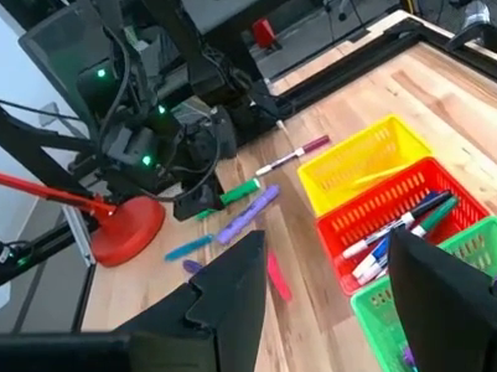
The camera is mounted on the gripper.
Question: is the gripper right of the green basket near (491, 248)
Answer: no

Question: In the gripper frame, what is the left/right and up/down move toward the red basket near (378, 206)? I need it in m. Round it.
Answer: 0.09 m right, 0.14 m down

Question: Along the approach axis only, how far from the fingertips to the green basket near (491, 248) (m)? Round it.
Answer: 0.23 m

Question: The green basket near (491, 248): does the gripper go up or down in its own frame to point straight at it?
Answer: down

